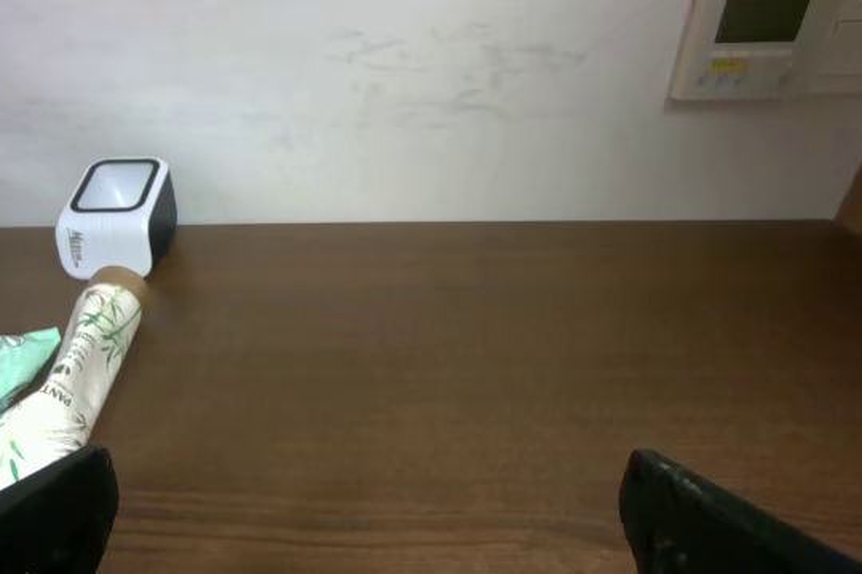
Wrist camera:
The depth at the bamboo-print tube at <42, 429> is 11 inches.
Laterally, the bamboo-print tube at <42, 429> lies away from the gripper tips by 7 inches left.
